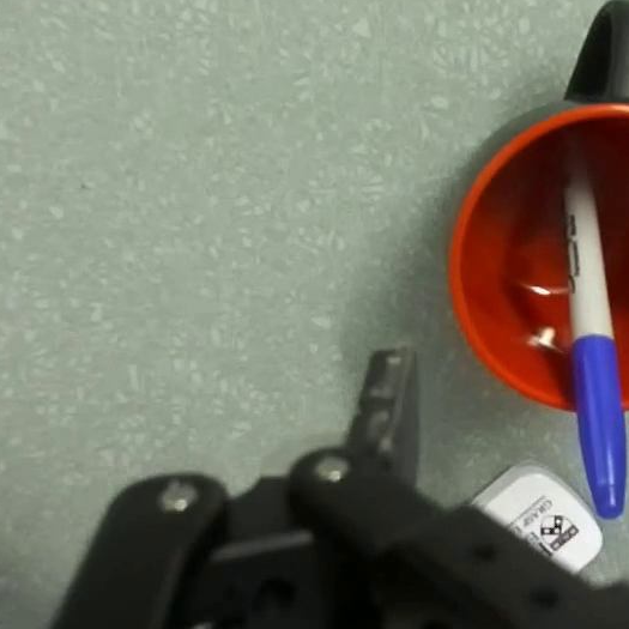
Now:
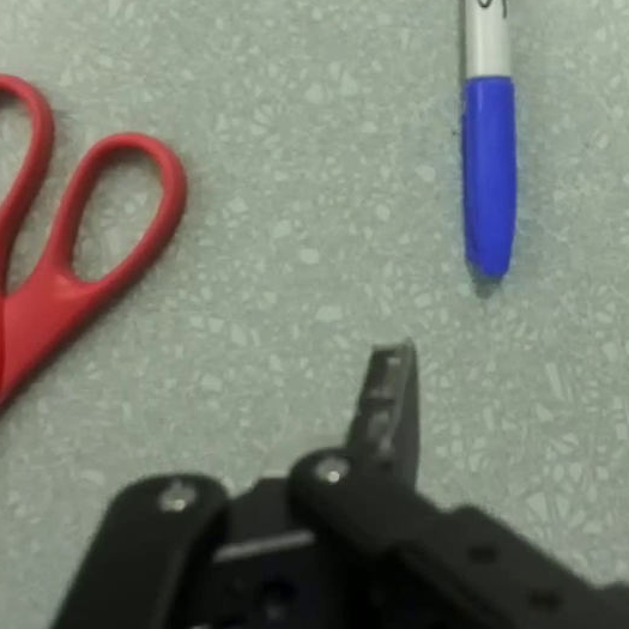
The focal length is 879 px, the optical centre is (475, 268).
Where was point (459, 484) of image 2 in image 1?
[51, 434]
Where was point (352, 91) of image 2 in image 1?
[4, 137]
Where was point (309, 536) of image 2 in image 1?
on the gripper
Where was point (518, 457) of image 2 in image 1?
[98, 423]
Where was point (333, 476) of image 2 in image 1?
on the gripper
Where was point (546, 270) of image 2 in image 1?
[140, 300]
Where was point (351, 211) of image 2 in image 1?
out of view
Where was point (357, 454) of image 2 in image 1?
on the gripper
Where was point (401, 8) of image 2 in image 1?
[54, 82]
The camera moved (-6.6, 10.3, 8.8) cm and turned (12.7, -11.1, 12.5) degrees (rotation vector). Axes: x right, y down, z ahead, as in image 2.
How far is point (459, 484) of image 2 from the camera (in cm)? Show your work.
Match in image 1: (51, 434)
Lens distortion: small
With the camera's turn undone = (51, 434) rotated by (-12.7, 11.1, -12.5) degrees = (287, 701)
Disparity in y = 701 - 484 = 217 px
Pixels from centre = 701 - 268 = 433 px
Depth = (focal length * move down - pixels from centre * move ahead) / disparity = (879 * 10.3 - 433 * 8.8) / 217 = (9053.7 - 3810.4) / 217 = 5243.3 / 217 = 24.2 cm
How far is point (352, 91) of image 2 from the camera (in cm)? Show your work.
Match in image 1: (4, 137)
Lens distortion: small
With the camera's turn undone = (4, 137) rotated by (-12.7, 11.1, -12.5) degrees = (208, 414)
Disparity in y = 414 - 91 = 323 px
Pixels from centre = 414 - 268 = 146 px
Depth = (focal length * move down - pixels from centre * move ahead) / disparity = (879 * 10.3 - 146 * 8.8) / 323 = (9053.7 - 1284.8) / 323 = 7768.9 / 323 = 24.1 cm
